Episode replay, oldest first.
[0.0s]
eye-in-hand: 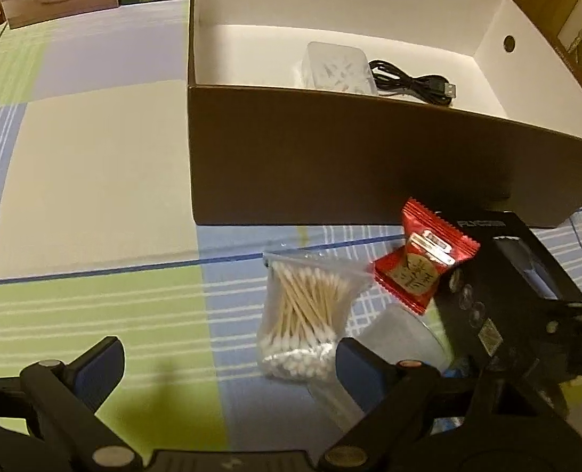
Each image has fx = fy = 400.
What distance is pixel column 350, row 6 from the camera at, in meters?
0.364 metres
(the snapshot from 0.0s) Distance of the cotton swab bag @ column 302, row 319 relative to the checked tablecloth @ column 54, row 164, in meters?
0.214 metres
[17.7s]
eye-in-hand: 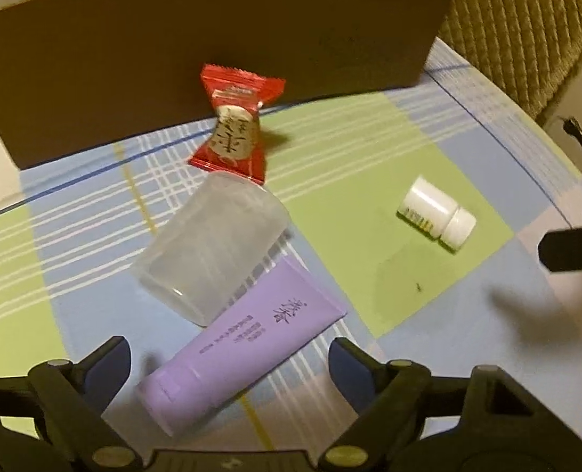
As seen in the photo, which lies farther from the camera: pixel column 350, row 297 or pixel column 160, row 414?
Pixel column 350, row 297
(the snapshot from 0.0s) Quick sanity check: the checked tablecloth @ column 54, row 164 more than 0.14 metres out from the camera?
Yes
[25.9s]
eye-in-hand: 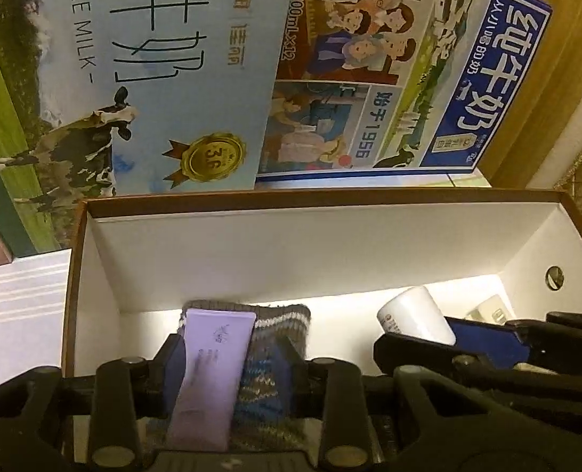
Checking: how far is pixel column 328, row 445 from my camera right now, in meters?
0.064 metres
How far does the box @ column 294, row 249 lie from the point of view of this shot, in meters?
0.236 metres
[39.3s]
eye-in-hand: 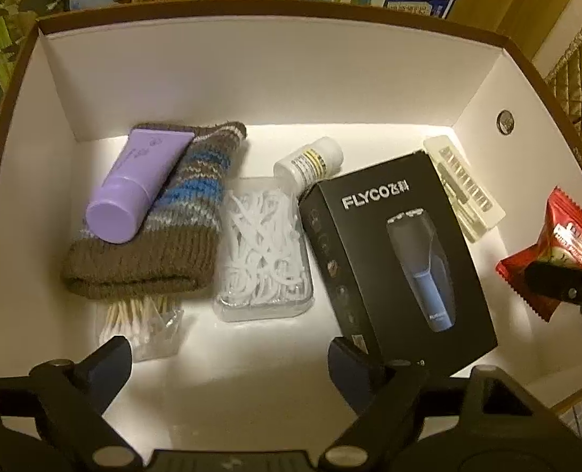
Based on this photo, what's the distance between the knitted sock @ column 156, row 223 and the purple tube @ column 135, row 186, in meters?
0.023 metres
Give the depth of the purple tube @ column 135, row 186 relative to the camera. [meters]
0.192 metres
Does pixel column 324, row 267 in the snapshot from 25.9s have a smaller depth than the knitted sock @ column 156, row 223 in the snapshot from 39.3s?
No
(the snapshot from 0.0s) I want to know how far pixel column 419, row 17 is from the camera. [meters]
0.381 metres
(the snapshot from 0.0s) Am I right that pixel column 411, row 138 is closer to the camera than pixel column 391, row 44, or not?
Yes
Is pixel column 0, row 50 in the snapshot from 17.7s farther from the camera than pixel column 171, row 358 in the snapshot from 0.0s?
No
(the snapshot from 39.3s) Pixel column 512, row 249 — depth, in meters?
0.297 metres
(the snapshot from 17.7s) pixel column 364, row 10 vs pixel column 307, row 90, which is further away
Pixel column 307, row 90
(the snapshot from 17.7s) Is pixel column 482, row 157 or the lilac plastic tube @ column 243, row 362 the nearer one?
The lilac plastic tube @ column 243, row 362
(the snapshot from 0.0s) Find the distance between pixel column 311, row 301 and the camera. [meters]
0.221 metres
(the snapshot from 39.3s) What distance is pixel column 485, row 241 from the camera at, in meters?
0.305 metres
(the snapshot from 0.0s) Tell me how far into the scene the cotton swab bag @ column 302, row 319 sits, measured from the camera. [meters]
0.210 metres
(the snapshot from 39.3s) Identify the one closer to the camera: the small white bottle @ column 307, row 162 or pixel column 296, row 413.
Pixel column 296, row 413
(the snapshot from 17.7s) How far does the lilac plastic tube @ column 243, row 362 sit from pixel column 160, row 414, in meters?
0.043 metres
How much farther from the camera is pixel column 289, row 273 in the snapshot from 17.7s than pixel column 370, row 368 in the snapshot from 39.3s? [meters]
0.105 metres
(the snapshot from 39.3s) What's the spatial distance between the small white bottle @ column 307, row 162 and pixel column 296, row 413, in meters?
0.160 metres
